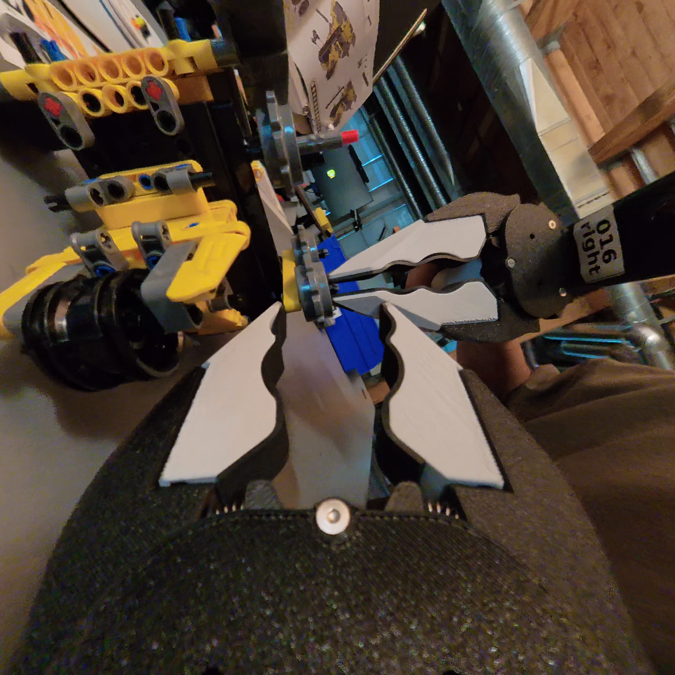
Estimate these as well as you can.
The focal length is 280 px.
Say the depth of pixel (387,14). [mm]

Pixel (387,14) sits about 372 millimeters away.

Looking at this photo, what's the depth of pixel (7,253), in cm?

About 10.1 centimeters.

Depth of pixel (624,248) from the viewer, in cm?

Approximately 15.0 centimeters.

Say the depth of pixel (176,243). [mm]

The camera is 91 millimeters from pixel (176,243).

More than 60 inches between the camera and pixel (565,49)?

yes

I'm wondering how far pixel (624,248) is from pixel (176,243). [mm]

My estimate is 213 millimeters.

